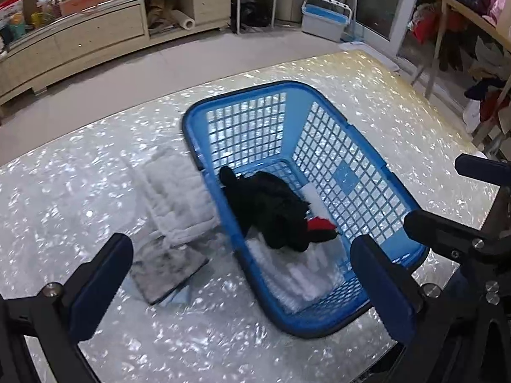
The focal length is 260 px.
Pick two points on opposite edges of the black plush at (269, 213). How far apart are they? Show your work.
True span ~ 14.1 cm
Endpoints: (222, 167), (306, 249)
Span in the image = sqrt((306 - 222)**2 + (249 - 167)**2) = 117 px
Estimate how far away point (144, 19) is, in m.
1.337
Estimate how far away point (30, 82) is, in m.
1.147
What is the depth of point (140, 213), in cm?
35.1
